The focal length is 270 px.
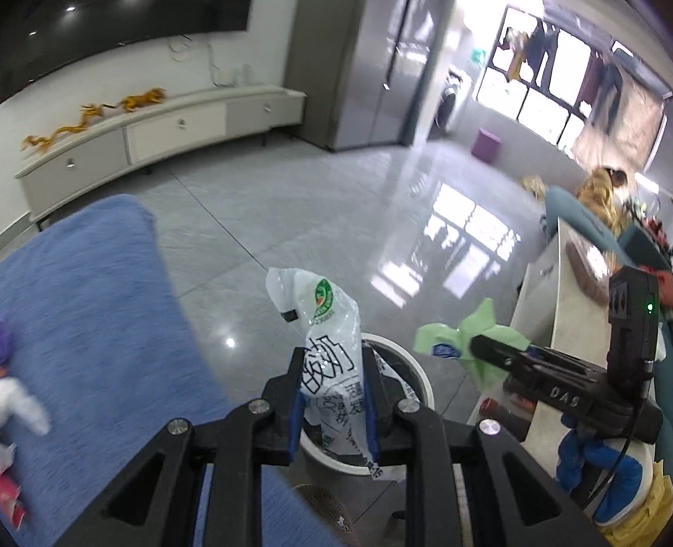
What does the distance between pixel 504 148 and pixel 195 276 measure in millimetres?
3531

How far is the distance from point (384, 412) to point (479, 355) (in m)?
0.142

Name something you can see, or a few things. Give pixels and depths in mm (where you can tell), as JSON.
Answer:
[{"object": "blue cloth", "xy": [87, 295]}, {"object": "white bin", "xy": [423, 384], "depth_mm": 427}, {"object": "clear printed plastic wrapper", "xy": [327, 340]}, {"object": "grey floor", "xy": [338, 216], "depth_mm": 1201}]

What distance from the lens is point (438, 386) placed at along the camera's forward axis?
0.705 meters

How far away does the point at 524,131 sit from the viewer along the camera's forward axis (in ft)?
7.718

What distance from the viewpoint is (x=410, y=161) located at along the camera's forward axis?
1.978 metres

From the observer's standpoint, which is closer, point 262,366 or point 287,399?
point 287,399

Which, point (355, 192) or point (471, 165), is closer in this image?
point (355, 192)

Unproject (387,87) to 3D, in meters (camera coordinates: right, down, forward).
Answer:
(0.368, -1.340, 1.590)

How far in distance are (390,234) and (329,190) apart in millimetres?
420

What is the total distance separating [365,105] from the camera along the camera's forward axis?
1.577 meters

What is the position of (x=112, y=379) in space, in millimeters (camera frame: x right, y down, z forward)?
(-183, 84, 150)

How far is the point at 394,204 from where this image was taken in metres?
1.399

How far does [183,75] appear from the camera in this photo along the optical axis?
42.73 inches

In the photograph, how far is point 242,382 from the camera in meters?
0.615

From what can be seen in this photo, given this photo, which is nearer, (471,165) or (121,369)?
(121,369)

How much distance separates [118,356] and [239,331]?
1.848ft

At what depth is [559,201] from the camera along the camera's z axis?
1402mm
